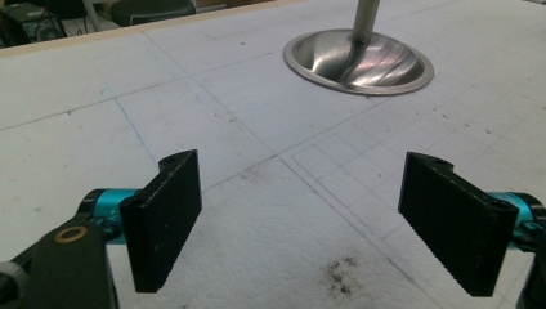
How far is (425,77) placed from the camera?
25.9 centimetres

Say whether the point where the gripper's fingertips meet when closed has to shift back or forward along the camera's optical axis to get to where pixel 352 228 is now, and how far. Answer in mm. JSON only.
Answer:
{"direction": "forward", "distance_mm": 29}

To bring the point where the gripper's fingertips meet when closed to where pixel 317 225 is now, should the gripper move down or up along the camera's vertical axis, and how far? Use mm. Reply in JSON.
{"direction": "down", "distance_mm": 29}

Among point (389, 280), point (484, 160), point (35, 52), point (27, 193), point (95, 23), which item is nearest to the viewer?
point (389, 280)

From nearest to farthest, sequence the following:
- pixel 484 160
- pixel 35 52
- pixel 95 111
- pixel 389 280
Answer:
pixel 389 280, pixel 484 160, pixel 95 111, pixel 35 52

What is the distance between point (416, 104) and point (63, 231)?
0.794 feet

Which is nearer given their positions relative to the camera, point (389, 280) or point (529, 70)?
point (389, 280)

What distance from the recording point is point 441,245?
0.08 metres

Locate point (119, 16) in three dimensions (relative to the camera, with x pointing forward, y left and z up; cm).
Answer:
(99.4, 55.2, 49.8)

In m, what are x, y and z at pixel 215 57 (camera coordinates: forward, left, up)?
(0.281, 0.058, 0.098)

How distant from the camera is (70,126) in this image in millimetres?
194

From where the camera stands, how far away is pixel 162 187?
0.245ft

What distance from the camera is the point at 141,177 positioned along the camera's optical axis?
0.16m

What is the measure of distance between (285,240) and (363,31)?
8.70 inches

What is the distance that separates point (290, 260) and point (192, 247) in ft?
0.15

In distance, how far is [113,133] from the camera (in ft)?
0.63

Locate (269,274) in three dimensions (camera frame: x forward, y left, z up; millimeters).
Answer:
(124, 1, -53)

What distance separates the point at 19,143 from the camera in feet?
0.59

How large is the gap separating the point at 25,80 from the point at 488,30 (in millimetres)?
526

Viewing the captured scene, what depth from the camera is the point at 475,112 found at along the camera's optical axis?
0.734ft

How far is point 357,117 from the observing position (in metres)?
0.21

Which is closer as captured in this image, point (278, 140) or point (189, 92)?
point (278, 140)

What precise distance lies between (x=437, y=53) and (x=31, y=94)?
0.39 meters

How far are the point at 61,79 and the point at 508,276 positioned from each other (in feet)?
1.10

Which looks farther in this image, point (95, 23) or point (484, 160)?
point (95, 23)

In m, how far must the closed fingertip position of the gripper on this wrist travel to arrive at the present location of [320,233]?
0.04

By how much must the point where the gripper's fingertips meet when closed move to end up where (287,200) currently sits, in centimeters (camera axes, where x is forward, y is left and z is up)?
(4.0, 0.2, -1.8)
